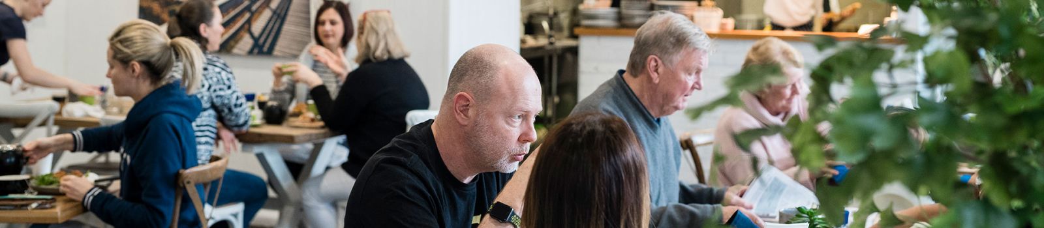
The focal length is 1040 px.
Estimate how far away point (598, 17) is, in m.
6.41
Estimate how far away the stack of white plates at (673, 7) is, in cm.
675.4
